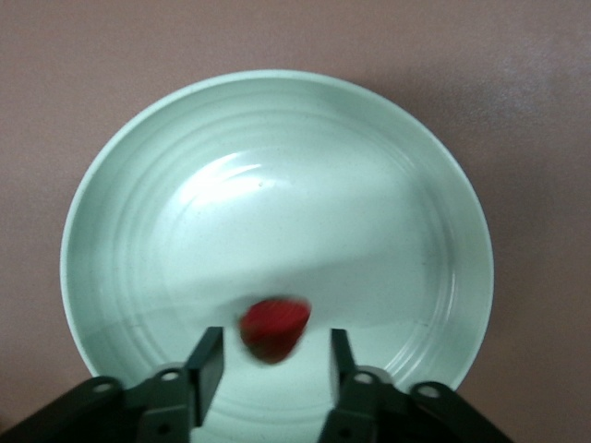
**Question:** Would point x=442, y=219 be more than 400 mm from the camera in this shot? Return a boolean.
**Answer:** false

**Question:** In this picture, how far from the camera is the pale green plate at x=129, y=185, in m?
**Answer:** 0.164

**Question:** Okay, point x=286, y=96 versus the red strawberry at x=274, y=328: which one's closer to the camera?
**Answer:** point x=286, y=96

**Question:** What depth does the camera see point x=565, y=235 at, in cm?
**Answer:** 18.4

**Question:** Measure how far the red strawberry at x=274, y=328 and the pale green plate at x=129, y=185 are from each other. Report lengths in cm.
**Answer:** 9.6

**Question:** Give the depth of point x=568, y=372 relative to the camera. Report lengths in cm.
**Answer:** 20.2

